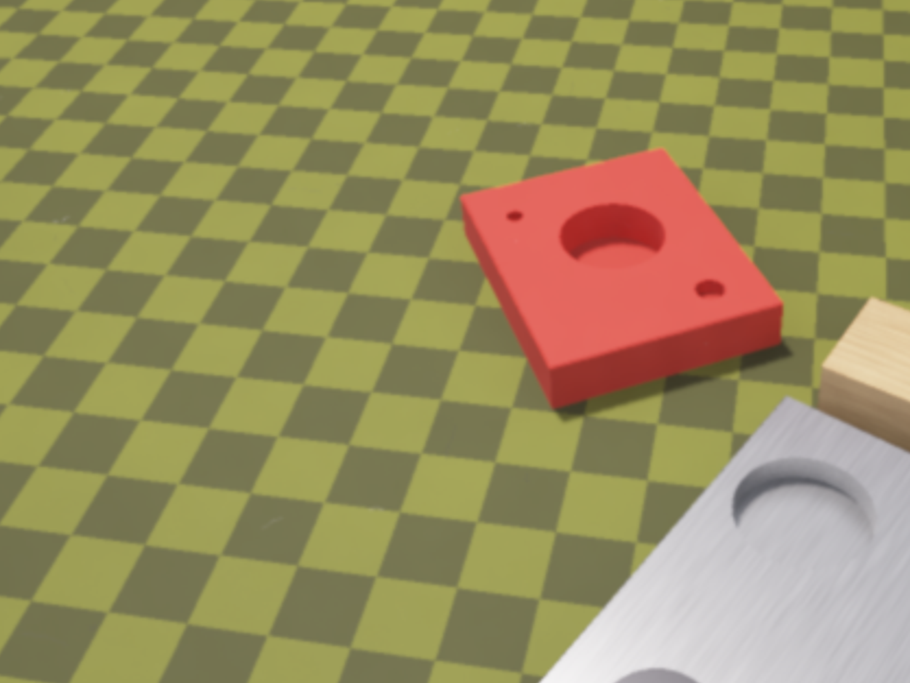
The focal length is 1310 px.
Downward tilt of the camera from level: 42 deg
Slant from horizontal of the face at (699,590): 0 deg
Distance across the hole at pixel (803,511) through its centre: 3.4 cm
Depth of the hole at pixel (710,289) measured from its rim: 0.5 cm
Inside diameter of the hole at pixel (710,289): 0.9 cm
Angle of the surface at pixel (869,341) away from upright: 90 deg
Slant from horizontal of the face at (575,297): 0 deg
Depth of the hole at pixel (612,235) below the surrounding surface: 1.3 cm
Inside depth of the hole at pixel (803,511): 0.7 cm
